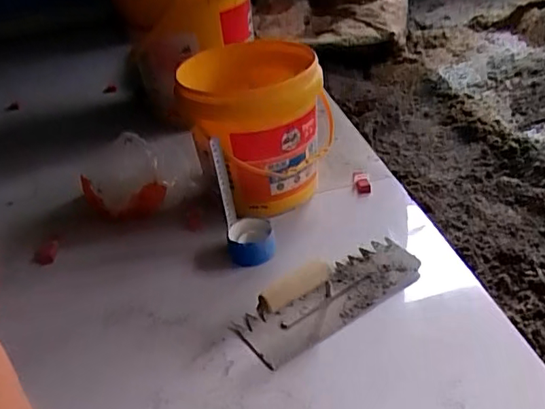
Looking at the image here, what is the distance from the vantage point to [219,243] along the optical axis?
86.9 centimetres

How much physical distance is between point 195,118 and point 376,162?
1.290ft

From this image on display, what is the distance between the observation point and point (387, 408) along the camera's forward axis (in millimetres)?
614

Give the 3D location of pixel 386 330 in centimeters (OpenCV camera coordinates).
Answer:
(15.1, 16.7, 71.3)

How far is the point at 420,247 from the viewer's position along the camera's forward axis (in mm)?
857

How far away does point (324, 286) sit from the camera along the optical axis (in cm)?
75.9

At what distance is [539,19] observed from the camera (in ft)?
6.058

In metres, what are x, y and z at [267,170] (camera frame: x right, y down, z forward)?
(-0.008, -0.057, 0.890)

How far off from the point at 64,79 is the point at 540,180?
1.211 meters

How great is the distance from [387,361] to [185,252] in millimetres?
383

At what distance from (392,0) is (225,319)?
1.258m

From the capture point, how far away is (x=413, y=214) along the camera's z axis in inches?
35.56

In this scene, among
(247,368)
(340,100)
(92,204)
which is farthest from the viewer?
(340,100)

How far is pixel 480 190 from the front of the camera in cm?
107.6

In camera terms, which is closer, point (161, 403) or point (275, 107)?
point (161, 403)

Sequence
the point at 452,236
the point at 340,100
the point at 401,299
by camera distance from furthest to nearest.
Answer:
the point at 340,100 → the point at 452,236 → the point at 401,299

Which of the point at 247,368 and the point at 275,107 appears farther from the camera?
the point at 275,107

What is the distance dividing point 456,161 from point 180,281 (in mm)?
688

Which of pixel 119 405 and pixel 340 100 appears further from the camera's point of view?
pixel 340 100

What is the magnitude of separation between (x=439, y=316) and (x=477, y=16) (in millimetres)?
1685

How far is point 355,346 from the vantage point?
69.6 centimetres

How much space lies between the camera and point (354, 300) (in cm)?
76.0

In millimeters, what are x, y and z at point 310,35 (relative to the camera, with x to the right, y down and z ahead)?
(115, -508, 1620)
